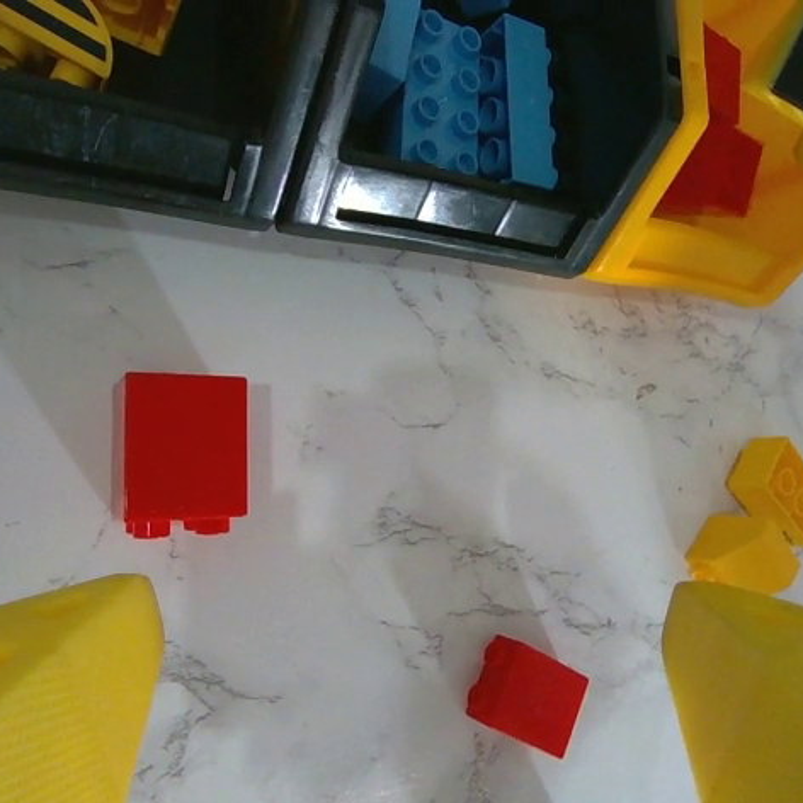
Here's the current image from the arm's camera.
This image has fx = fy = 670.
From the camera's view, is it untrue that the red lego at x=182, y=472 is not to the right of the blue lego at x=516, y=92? No
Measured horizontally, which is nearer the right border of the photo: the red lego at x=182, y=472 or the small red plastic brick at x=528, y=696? The small red plastic brick
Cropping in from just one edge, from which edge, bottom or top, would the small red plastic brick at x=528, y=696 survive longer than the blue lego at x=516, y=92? Top
